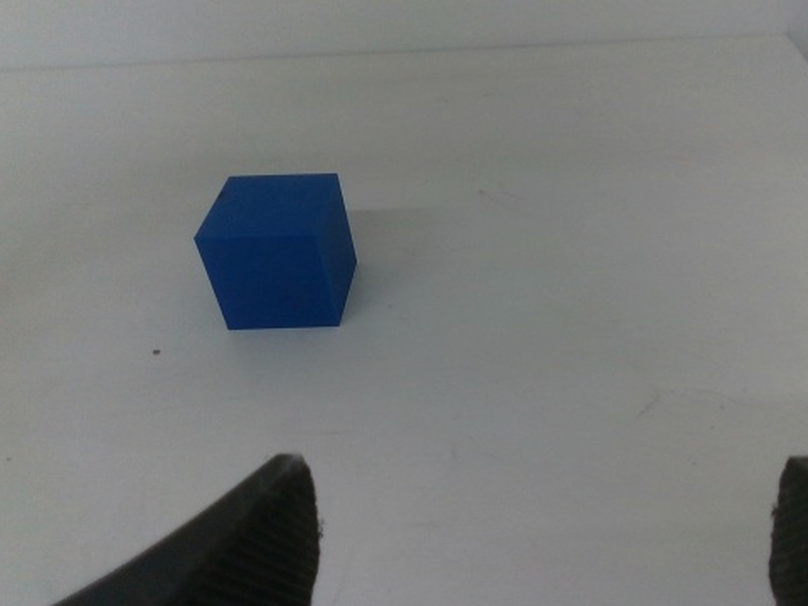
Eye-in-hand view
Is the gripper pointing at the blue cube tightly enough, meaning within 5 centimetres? no
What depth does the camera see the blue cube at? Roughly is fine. 32 centimetres
